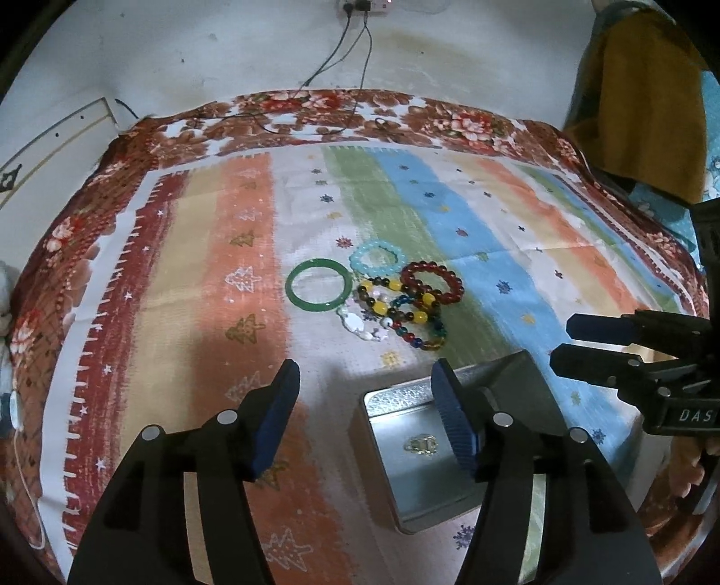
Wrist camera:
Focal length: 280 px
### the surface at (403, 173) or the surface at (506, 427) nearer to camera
The surface at (506, 427).

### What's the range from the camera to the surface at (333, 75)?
29.8 inches.

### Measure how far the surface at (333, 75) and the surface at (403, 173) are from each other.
24.5 inches.

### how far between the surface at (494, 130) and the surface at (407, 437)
42.3 inches.

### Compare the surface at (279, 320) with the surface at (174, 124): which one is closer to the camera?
The surface at (279, 320).

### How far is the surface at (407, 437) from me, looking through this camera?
8.0 inches.

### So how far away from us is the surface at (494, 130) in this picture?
32.4 inches.

